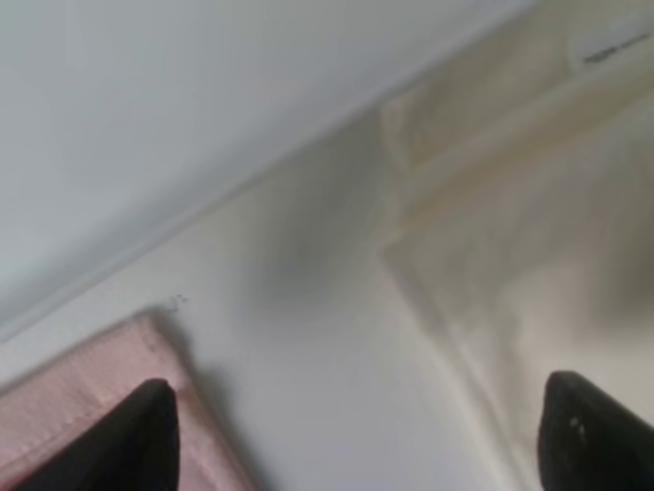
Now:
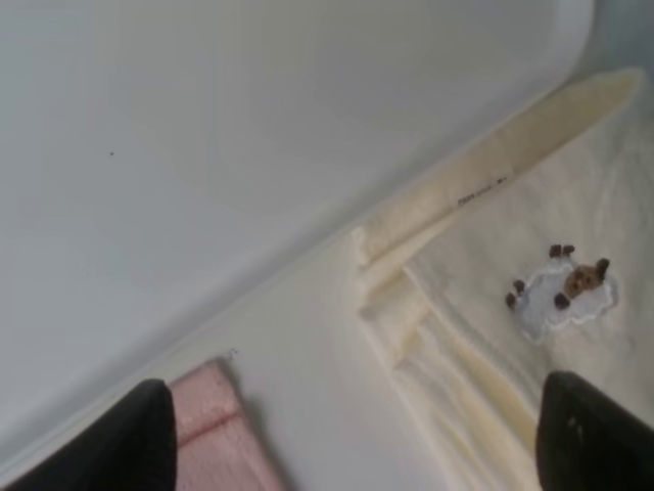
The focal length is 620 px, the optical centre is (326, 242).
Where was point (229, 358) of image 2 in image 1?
[173, 309]
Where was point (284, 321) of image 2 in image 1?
[262, 256]
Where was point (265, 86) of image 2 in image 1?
out of view
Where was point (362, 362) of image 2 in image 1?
[390, 327]
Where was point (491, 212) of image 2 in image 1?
[644, 83]
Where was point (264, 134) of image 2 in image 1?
out of view
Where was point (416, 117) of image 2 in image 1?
out of view
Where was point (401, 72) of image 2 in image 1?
out of view
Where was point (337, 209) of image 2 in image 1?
[359, 64]
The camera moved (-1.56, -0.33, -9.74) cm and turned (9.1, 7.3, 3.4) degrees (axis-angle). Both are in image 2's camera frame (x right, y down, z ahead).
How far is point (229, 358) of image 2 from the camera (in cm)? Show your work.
Same point in image 1: (173, 309)
Lens distortion: small
Without the rotation = (173, 309) rotated by (-9.1, -7.3, -3.4) degrees = (87, 429)
Shift in x = 87 - 229 = -142 px
Pixels from centre = 87 - 326 = -239 px
Depth = (focal length * move right - pixels from centre * move ahead) / shift = (620 * (-1.56) - (-239) * (-9.74)) / (-142) = (-967.2 - 2327.86) / (-142) = -3295.06 / (-142) = 23.2 cm
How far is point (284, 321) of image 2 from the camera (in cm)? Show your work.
Same point in image 1: (262, 256)
Lens distortion: small
Without the rotation = (262, 256) rotated by (-9.1, -7.3, -3.4) degrees = (183, 364)
Shift in x = 183 - 284 = -101 px
Pixels from centre = 183 - 326 = -143 px
Depth = (focal length * move right - pixels from centre * move ahead) / shift = (620 * (-1.56) - (-143) * (-9.74)) / (-101) = (-967.2 - 1392.82) / (-101) = -2360.02 / (-101) = 23.4 cm
